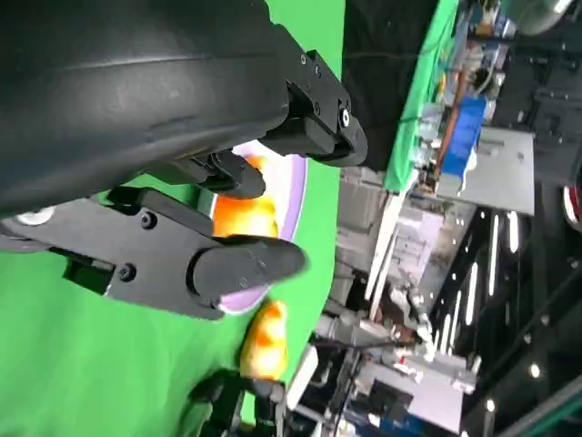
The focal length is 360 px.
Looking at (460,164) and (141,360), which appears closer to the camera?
(141,360)

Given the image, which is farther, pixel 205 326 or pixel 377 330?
pixel 377 330

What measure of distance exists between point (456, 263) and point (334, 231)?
614.0 cm

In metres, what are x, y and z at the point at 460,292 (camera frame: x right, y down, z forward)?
(2.854, 1.268, 6.180)

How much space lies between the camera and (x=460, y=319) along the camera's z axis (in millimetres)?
6147

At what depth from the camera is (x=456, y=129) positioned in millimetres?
1079

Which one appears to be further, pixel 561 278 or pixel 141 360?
pixel 561 278

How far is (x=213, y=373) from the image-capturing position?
0.38 meters

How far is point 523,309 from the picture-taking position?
5.10 metres

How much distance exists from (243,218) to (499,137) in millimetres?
1682

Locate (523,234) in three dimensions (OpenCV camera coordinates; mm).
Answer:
(3670, 236, 5729)

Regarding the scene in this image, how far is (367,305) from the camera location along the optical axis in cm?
308.4

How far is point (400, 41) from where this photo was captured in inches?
33.45

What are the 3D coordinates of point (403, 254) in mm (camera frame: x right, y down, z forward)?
(1983, 642, 6624)

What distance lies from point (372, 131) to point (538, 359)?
468.0 cm

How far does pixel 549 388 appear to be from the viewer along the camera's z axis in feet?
13.20

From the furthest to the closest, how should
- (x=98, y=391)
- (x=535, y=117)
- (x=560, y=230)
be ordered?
(x=560, y=230)
(x=535, y=117)
(x=98, y=391)

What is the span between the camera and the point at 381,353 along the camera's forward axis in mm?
2848

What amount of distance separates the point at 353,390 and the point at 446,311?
144.16 inches

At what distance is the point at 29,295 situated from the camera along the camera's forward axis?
162 mm

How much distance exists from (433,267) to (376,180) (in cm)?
572.8

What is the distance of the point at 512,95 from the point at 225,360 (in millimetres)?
2461

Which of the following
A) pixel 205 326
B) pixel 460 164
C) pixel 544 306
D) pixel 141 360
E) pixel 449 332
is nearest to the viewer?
pixel 141 360
